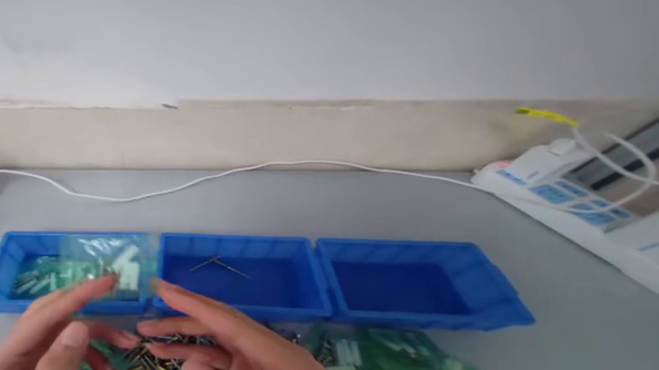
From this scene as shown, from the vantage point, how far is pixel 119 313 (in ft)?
0.831

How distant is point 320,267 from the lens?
0.339 meters

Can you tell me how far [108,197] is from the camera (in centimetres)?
38.1

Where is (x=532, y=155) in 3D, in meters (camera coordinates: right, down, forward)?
(0.215, -0.043, 0.580)

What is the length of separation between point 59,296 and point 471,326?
13.60 inches

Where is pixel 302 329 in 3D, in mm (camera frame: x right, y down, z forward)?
(-21, 174, 335)

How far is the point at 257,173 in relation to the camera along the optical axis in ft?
1.658

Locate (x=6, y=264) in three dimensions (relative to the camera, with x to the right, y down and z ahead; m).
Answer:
(-0.283, 0.099, 0.233)

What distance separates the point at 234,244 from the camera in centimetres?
34.3

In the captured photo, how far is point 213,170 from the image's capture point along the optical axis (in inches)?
19.67

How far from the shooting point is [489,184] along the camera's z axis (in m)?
0.591

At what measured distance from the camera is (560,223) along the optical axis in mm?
545

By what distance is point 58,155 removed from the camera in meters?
0.375
